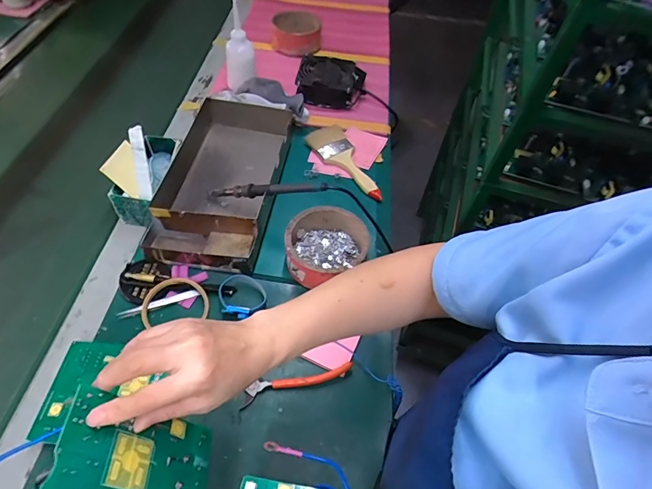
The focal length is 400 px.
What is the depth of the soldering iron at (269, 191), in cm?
62.1
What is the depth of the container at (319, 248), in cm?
60.9
